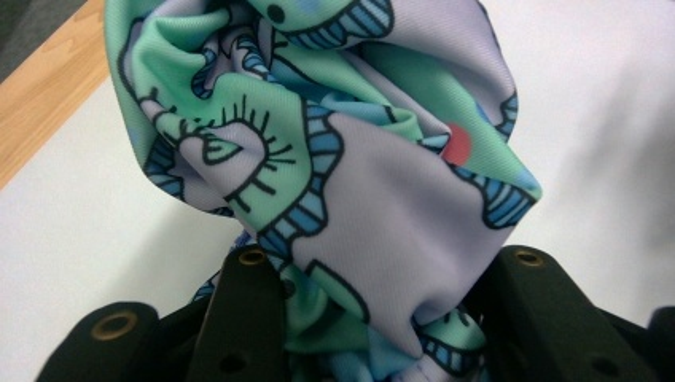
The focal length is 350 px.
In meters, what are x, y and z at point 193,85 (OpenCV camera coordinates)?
(-0.030, -0.022, 0.071)

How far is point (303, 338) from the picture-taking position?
0.248ft

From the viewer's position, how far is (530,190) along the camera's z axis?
0.065 m

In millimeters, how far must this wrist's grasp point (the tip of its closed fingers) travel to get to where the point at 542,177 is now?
182

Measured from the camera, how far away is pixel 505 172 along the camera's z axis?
65mm

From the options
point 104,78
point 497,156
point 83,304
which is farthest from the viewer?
point 104,78

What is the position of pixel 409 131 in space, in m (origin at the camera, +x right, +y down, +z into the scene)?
(0.014, -0.012, 0.066)

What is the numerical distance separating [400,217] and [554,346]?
31 mm

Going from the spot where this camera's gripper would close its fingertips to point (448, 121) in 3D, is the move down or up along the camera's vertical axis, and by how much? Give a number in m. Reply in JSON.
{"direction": "up", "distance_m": 0.021}

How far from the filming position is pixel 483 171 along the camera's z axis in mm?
66

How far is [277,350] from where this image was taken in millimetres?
55

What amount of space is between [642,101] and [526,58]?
0.089 metres

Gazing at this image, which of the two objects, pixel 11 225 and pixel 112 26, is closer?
pixel 112 26

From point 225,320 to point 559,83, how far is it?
0.296m

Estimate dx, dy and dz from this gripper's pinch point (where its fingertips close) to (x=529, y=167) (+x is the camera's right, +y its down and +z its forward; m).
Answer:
(0.124, -0.024, 0.127)

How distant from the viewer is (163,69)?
6.7 centimetres

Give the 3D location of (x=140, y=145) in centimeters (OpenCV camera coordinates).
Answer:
(-4.2, -1.0, 7.3)

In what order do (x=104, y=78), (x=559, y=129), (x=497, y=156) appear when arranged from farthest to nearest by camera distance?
1. (x=104, y=78)
2. (x=559, y=129)
3. (x=497, y=156)

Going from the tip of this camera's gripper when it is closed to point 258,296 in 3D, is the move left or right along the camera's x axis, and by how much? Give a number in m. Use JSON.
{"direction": "left", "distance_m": 0.025}

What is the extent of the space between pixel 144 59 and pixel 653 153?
0.316 meters

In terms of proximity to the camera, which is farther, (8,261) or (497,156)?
(8,261)

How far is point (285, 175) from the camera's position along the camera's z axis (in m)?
0.064

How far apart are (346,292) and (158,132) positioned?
0.050 meters

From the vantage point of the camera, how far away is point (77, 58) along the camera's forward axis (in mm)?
298

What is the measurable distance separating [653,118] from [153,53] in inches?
12.88

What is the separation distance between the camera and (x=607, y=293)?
0.698 ft

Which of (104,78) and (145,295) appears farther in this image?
(104,78)
